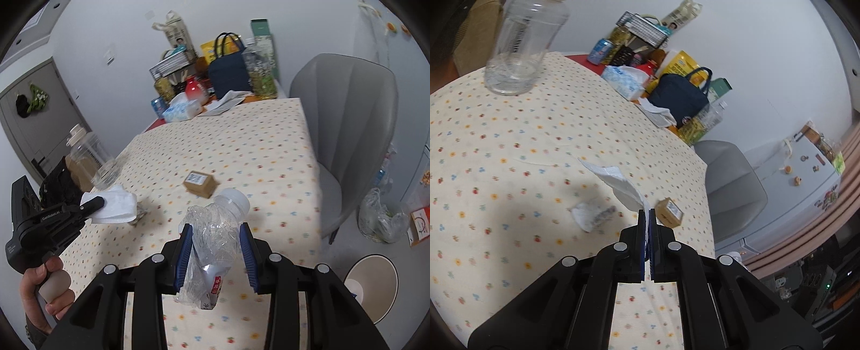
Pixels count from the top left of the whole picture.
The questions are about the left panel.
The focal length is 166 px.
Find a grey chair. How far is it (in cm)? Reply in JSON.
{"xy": [347, 129], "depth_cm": 40.3}
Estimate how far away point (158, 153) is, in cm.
46.1
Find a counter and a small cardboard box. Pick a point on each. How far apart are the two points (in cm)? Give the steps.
Counter: at (269, 150), depth ≈ 30.4 cm
Small cardboard box: at (199, 183), depth ≈ 26.1 cm
Offset in the image plane ≈ 14.2 cm
Depth offset = 30.4 − 26.1 = 4.3 cm
Straight-line distance = √(offset in the image plane² + depth offset²) = √(14.2² + 4.3²) = 14.8 cm
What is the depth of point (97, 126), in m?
1.357
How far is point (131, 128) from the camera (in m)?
1.274
